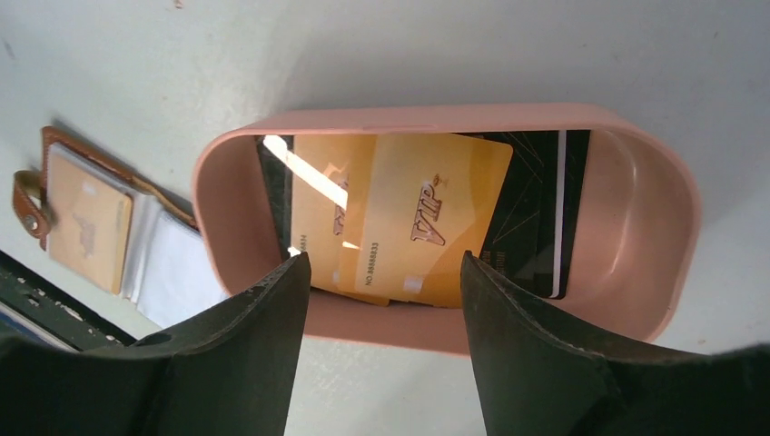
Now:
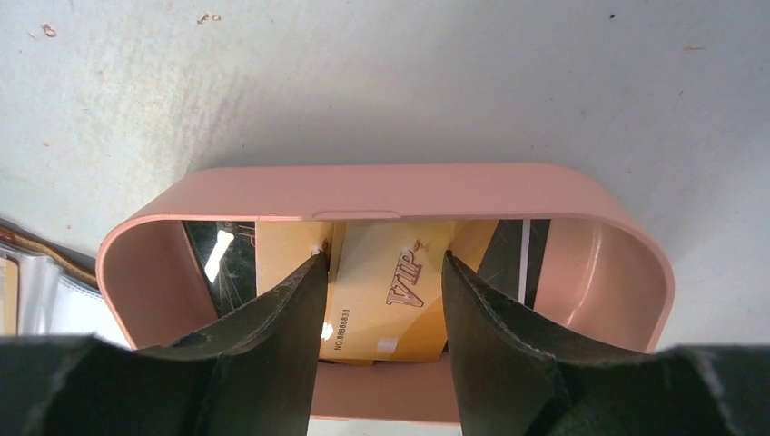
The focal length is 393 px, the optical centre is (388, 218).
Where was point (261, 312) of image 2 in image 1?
on the gripper
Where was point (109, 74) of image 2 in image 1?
[216, 36]
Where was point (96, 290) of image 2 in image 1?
[186, 226]
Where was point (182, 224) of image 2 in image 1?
[258, 163]
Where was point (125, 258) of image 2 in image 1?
[213, 178]
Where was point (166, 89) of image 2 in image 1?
[257, 47]
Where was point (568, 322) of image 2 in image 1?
[608, 278]
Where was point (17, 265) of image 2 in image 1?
[132, 201]
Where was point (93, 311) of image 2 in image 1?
[181, 245]
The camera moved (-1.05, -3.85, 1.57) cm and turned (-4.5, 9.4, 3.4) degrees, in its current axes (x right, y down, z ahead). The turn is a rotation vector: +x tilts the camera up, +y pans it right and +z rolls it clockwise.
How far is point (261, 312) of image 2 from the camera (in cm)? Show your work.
Match in image 1: it moves with the camera, so can't triangulate
Depth ≈ 8.9 cm
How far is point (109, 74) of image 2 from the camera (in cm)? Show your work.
Match in image 1: (216, 36)
Lens distortion: small
Corrected for the turn = (216, 36) rotated by (4.5, -9.4, -3.4) degrees = (109, -9)
Parallax in y = -9 − 74 = -83 px
Pixels from centre = -9 − 218 = -227 px
Depth = (focal length × move down − pixels from centre × move ahead) ÷ parallax = (393 × (-3.85) − (-227) × 1.57) ÷ (-83) = (-1513.05 − (-356.39)) ÷ (-83) = -1156.66 ÷ (-83) = 13.9 cm
